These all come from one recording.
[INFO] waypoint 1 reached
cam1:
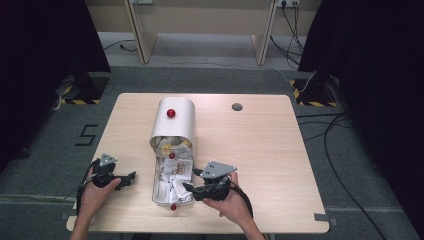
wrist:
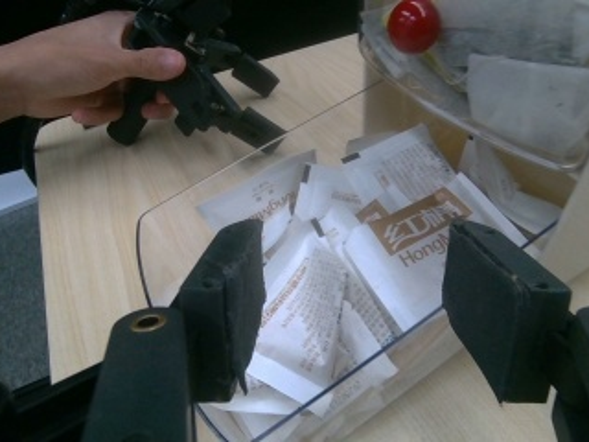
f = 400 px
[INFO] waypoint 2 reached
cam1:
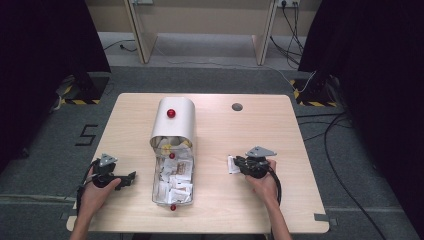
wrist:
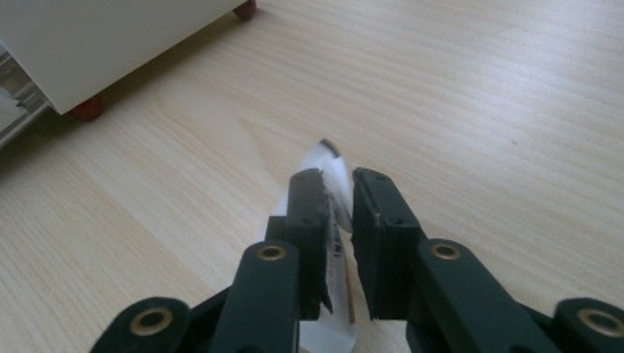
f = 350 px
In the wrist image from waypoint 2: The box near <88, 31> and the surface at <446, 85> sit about 17.8 centimeters from each other.
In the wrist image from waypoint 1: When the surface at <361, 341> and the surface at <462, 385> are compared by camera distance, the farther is the surface at <462, 385>.
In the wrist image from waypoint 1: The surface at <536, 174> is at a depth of 16.6 centimeters.
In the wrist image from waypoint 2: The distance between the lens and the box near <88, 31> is 15.5 centimeters.
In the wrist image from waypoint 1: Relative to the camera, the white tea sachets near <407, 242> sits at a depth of 16.5 centimeters.
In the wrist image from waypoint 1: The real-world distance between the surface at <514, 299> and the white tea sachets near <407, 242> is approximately 9.8 centimeters.
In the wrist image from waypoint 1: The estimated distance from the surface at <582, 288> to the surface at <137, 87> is 32.4 centimeters.
